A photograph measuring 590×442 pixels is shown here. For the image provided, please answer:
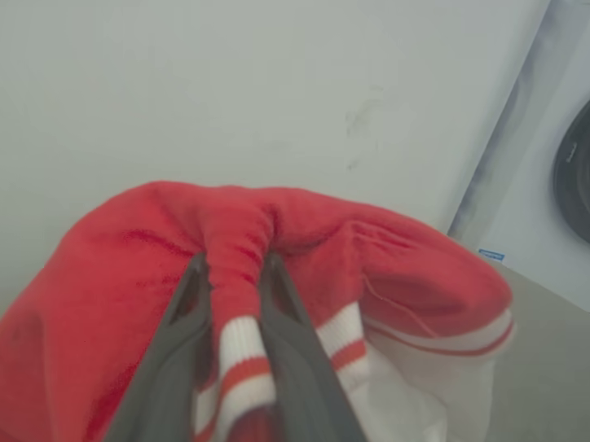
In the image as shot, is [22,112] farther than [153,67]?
No

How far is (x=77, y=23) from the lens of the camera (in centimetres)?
41.0

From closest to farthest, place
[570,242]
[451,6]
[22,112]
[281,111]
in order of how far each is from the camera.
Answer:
1. [22,112]
2. [281,111]
3. [451,6]
4. [570,242]

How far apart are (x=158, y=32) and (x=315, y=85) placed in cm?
26.2

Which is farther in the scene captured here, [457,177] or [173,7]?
[457,177]

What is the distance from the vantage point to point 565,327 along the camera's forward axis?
1.588 ft

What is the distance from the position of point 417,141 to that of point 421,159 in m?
0.052

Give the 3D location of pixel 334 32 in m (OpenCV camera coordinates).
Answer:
(0.058, -0.286, 0.626)

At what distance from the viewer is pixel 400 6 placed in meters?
0.686

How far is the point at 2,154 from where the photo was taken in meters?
0.414

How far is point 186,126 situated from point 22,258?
0.901 ft

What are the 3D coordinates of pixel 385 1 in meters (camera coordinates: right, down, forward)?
(0.142, -0.350, 0.662)

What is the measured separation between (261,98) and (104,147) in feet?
0.770

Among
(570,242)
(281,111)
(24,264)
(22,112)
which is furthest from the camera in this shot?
(570,242)

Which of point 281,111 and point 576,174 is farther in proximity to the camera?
point 576,174

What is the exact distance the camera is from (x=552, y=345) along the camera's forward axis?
0.444 meters

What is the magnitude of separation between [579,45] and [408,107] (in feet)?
1.044

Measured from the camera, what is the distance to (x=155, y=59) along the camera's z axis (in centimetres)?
47.6

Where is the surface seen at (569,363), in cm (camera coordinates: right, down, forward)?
(27.4, 14.4, 41.9)

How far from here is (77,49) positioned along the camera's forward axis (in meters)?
0.420

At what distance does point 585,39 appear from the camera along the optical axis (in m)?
0.771

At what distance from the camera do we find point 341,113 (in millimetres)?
703

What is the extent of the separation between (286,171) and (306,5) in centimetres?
24.7
